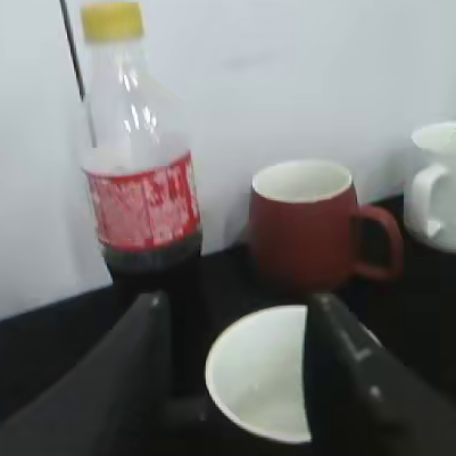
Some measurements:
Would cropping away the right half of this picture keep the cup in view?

no

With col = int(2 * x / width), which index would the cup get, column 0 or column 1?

column 1

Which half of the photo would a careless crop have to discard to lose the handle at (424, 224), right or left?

right

